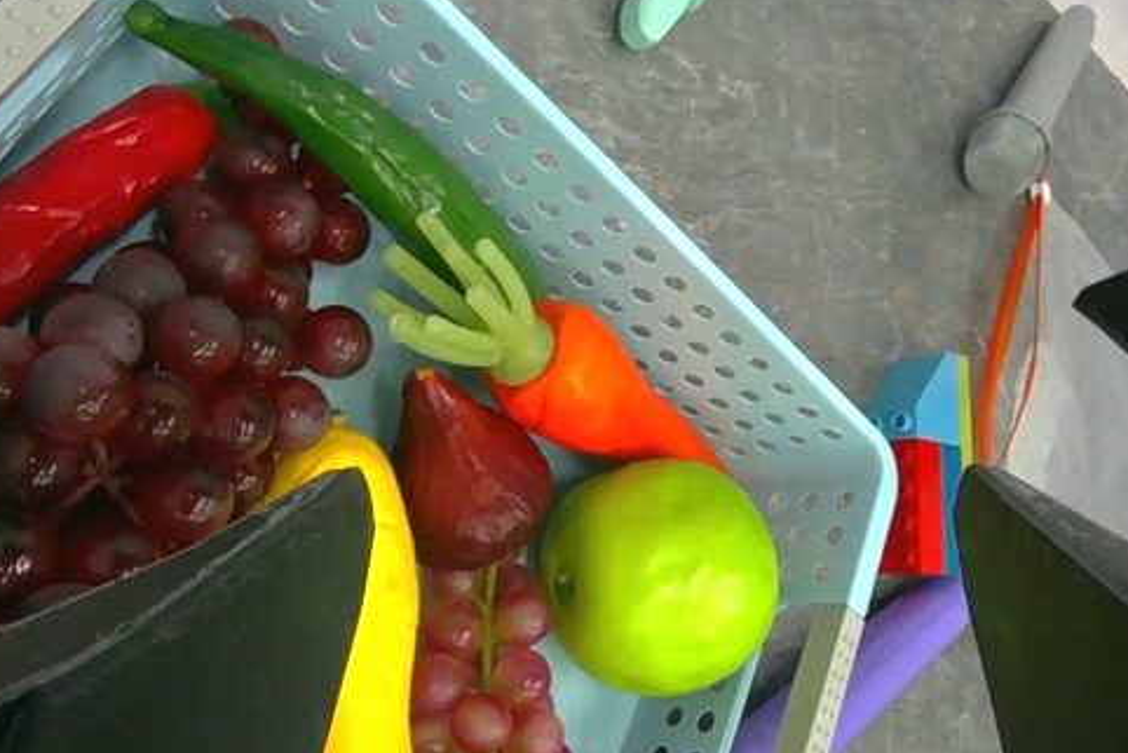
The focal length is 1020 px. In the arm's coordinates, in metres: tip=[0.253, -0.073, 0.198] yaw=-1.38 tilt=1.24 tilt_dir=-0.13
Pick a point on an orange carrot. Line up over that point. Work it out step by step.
Orange carrot: pixel (566, 378)
Where the gripper would land: (211, 546)
Error right in the picture ≈ 0.078 m
Error up in the picture ≈ 0.049 m
Picture right, in the arm's axes = (cos(yaw), sin(yaw)) = (cos(-1.38), sin(-1.38)) = (0.190, -0.982)
Picture up, in the arm's axes = (-sin(yaw), cos(yaw)) = (0.982, 0.190)
Move = error right · picture right + error up · picture up = 0.078 · (0.190, -0.982) + 0.049 · (0.982, 0.190) = (0.063, -0.067) m
Target = tip + move = (0.253, -0.073) + (0.063, -0.067) = (0.316, -0.140) m
Distance to move = √(0.063² + (-0.067)²) = 0.092 m
Lined up before moving (within 0.02 m)? 0.092 ≥ 0.02, so no
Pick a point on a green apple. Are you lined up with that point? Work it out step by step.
Green apple: pixel (655, 543)
Where the gripper would land: (211, 546)
Error right in the picture ≈ 0.110 m
Error up in the picture ≈ 0.002 m
Picture right, in the arm's axes = (cos(yaw), sin(yaw)) = (cos(-1.38), sin(-1.38)) = (0.190, -0.982)
Picture up, in the arm's axes = (-sin(yaw), cos(yaw)) = (0.982, 0.190)
Move = error right · picture right + error up · picture up = 0.110 · (0.190, -0.982) + 0.002 · (0.982, 0.190) = (0.023, -0.108) m
Target = tip + move = (0.253, -0.073) + (0.023, -0.108) = (0.276, -0.181) m
Distance to move = √(0.023² + (-0.108)²) = 0.110 m
Lined up (within 0.02 m)? 0.110 ≥ 0.02, so no
